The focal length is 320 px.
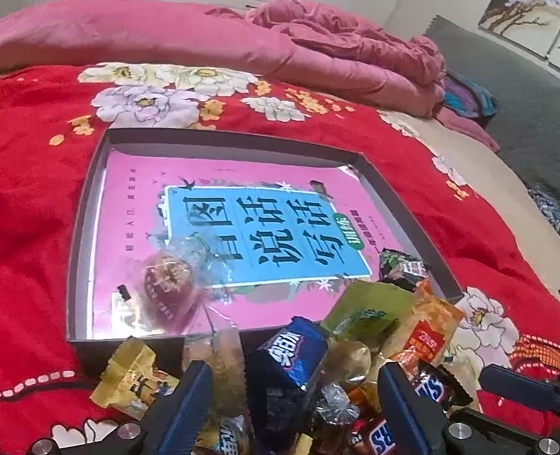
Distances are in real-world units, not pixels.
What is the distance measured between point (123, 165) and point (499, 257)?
1.619 ft

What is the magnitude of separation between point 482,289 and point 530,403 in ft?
0.649

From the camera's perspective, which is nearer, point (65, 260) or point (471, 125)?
point (65, 260)

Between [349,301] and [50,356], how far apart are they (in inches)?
6.70

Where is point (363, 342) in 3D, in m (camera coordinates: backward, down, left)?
(-0.184, 0.070, -0.052)

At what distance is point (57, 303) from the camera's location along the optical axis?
163mm

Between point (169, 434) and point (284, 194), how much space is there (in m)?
0.269

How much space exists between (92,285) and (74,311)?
39mm

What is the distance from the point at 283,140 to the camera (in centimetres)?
35.3

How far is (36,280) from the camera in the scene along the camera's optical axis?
0.170 meters

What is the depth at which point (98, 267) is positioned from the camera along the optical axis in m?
0.193

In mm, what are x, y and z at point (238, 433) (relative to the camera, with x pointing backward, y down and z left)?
(-127, 95, 21)

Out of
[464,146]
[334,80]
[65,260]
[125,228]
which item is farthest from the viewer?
[464,146]

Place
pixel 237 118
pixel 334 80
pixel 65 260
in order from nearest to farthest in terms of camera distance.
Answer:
pixel 65 260, pixel 237 118, pixel 334 80

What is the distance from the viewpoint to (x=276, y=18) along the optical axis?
2.846 feet

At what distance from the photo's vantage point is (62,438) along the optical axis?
0.103 metres

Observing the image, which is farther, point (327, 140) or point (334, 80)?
point (334, 80)

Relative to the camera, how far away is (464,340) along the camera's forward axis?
9.62 inches

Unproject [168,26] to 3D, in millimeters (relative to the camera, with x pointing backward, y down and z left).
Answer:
(-540, -424, 229)

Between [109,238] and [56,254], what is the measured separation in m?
0.043

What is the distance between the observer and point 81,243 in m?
0.185

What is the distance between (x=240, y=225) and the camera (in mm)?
267

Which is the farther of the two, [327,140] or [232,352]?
[327,140]
